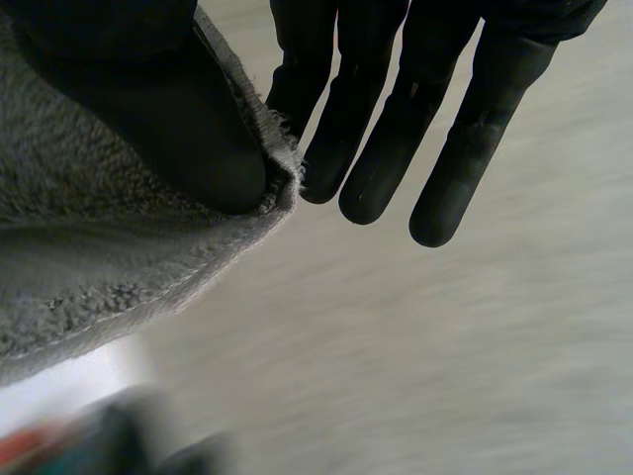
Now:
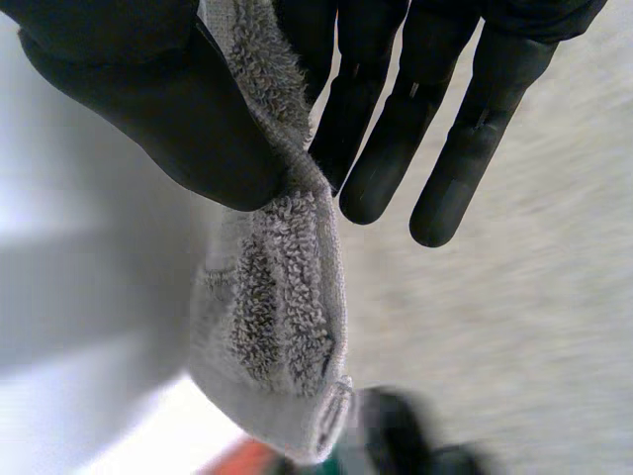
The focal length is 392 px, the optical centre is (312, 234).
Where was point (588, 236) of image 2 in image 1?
[363, 253]
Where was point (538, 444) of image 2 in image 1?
[308, 432]
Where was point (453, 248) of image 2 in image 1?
[248, 256]
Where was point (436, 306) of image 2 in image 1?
[229, 309]
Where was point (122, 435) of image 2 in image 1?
out of view
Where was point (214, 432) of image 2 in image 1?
out of view
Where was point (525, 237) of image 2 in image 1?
[312, 250]
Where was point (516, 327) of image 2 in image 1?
[298, 330]
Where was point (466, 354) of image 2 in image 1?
[253, 354]
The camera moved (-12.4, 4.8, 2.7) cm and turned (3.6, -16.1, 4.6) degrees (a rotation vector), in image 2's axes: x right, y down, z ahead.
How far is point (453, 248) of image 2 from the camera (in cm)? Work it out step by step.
Match in image 1: (248, 256)
Lens distortion: small
Corrected for the turn = (248, 256) rotated by (-3.6, 16.1, -4.6) degrees = (362, 281)
Parallax in x = 362 - 453 = -91 px
Pixels from centre = 362 - 312 = 50 px
Depth = (focal length · move right - pixels from centre · move ahead) / parallax = (392 · (-12.4) - 50 · 2.7) / (-91) = (-4860.8 - 135) / (-91) = -4995.8 / (-91) = 54.9 cm
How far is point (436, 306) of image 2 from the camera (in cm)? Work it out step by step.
Match in image 1: (229, 309)
Lens distortion: small
Corrected for the turn = (229, 309) rotated by (-3.6, 16.1, -4.6) degrees = (347, 335)
Parallax in x = 347 - 436 = -89 px
Pixels from centre = 347 - 312 = 35 px
Depth = (focal length · move right - pixels from centre · move ahead) / parallax = (392 · (-12.4) - 35 · 2.7) / (-89) = (-4860.8 - 94.5) / (-89) = -4955.3 / (-89) = 55.7 cm
